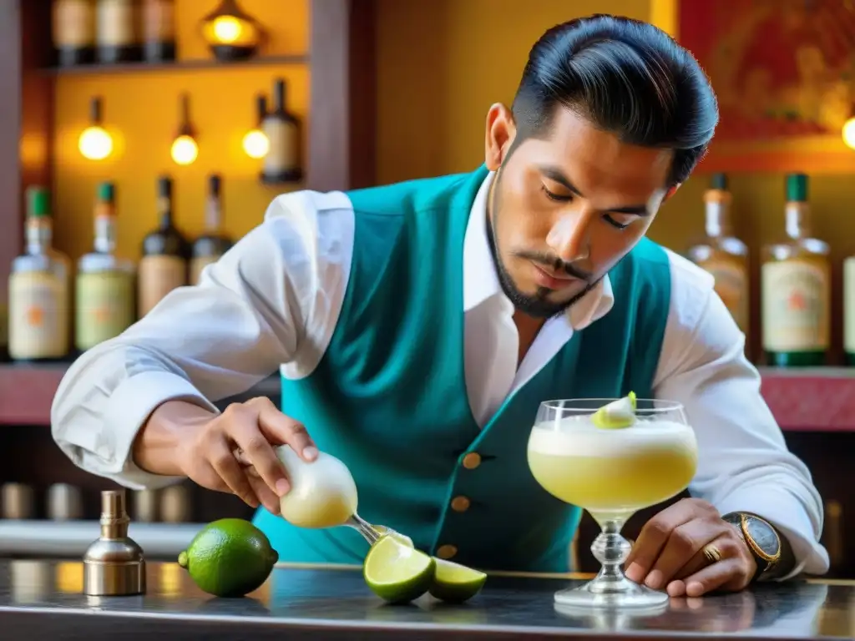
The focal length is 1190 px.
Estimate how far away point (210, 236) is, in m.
3.367
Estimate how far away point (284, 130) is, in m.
3.420
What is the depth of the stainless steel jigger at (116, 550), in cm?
129.4
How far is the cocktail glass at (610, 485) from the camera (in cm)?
131.7
